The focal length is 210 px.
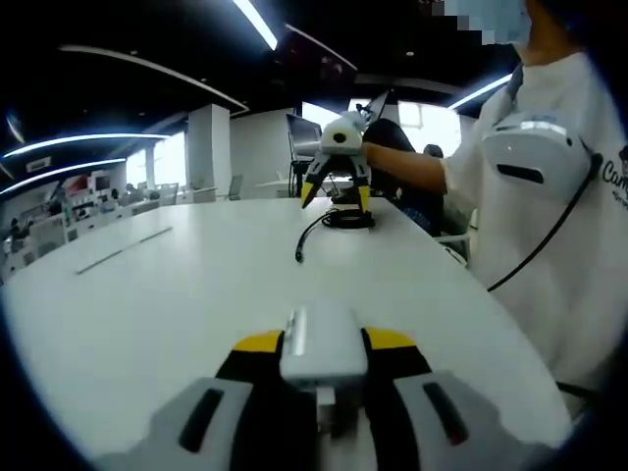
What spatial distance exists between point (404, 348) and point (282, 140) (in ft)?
17.118

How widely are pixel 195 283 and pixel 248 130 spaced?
5.517 meters

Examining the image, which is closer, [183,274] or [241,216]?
[183,274]

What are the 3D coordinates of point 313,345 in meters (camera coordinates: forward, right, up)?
(0.076, -0.002, -0.045)

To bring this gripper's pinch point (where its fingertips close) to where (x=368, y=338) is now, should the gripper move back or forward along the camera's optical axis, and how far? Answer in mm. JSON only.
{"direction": "back", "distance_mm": 36}

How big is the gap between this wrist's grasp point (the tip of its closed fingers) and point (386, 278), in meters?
0.099

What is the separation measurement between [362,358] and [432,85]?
194.47 inches

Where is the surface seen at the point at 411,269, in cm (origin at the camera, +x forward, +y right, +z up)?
(20.7, 10.0, -3.7)

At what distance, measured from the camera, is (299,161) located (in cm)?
85.7

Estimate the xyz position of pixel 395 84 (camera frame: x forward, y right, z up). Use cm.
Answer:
(325.9, 159.0, 311.9)

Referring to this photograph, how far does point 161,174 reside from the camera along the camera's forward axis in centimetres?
488.4

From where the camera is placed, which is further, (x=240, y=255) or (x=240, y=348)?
(x=240, y=255)

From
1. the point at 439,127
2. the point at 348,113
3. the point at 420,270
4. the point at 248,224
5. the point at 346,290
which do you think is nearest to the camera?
the point at 346,290

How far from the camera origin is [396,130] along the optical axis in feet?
2.827

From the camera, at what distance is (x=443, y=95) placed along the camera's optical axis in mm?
3427

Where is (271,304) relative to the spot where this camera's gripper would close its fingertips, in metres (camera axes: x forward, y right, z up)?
(0.037, -0.037, -0.007)

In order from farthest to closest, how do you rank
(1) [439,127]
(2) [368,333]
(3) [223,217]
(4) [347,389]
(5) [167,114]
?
(1) [439,127] > (5) [167,114] > (3) [223,217] > (2) [368,333] > (4) [347,389]

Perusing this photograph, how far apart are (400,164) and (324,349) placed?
1.560 ft

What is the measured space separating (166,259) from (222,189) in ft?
14.174

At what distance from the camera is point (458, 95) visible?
304.1 centimetres

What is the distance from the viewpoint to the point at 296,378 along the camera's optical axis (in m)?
0.062

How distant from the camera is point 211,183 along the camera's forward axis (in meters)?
3.724

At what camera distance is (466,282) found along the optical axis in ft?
0.549

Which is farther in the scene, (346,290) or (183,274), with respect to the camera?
(183,274)

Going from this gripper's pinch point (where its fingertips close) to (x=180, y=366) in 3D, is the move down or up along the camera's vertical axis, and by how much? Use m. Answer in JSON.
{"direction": "down", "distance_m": 0.031}

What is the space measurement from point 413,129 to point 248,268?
525.6 cm

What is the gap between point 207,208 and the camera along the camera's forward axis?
71.4 centimetres
